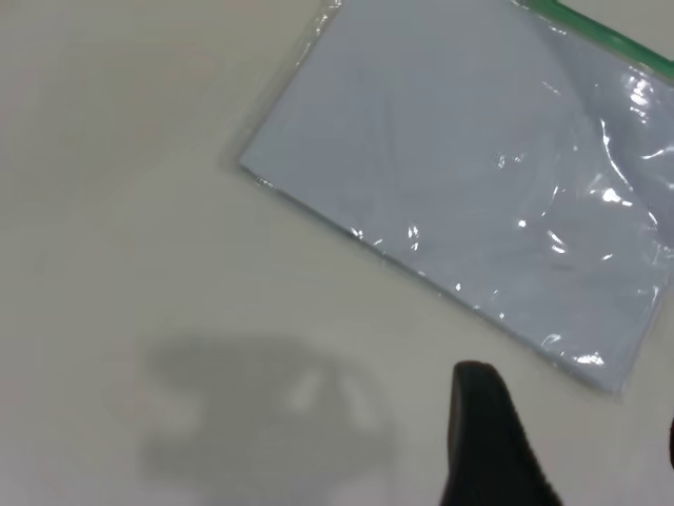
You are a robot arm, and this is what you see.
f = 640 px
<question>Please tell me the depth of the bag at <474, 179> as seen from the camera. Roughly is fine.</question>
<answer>About 460 millimetres.</answer>
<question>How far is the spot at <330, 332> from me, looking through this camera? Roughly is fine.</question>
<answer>About 438 millimetres.</answer>
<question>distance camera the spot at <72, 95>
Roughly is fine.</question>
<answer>About 442 millimetres.</answer>
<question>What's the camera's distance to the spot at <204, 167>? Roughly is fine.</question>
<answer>About 446 millimetres.</answer>
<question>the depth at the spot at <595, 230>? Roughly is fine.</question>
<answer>About 460 millimetres.</answer>
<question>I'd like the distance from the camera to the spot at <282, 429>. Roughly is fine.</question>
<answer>About 423 millimetres.</answer>
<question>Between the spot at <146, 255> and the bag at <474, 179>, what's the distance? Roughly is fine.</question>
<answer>About 232 millimetres.</answer>
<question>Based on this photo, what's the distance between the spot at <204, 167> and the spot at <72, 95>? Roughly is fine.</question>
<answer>About 100 millimetres.</answer>
